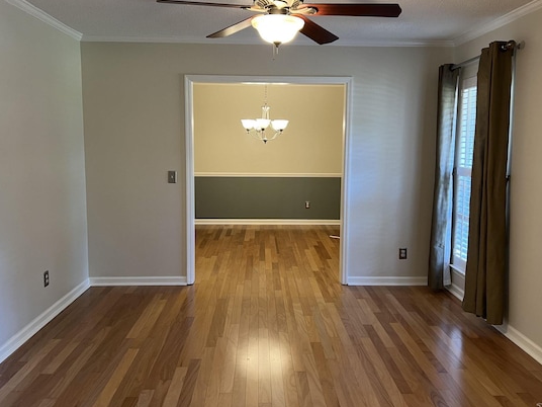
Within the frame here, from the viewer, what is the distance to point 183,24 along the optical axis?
10.7 feet

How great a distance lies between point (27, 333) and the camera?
9.54 ft

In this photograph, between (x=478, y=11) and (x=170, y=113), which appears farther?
(x=170, y=113)

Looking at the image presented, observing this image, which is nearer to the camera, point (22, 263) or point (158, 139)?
point (22, 263)

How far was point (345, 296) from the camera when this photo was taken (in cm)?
381

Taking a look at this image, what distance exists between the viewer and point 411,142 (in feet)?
12.9

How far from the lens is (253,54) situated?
3.79 metres

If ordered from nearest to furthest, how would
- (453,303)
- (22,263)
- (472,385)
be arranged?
(472,385)
(22,263)
(453,303)

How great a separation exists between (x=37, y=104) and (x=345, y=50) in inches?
106

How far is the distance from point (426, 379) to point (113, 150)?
3.20 meters

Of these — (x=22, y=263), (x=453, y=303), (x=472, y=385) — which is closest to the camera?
(x=472, y=385)

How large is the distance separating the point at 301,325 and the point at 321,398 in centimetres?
91

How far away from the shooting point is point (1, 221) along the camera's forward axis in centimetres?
258

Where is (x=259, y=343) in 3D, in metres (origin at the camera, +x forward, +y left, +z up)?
(2.88, 0.08, -0.99)

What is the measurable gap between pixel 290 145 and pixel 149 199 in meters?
3.51

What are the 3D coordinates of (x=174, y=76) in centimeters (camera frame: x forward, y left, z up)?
(377, 91, 120)

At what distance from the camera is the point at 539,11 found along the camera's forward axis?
2.62 m

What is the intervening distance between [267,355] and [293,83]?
2450 millimetres

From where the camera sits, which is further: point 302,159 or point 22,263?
point 302,159

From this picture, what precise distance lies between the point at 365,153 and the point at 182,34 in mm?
2033

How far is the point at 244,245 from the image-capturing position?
18.6ft

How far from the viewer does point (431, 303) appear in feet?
12.0

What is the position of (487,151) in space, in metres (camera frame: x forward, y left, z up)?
(2.92, -1.56, 0.38)
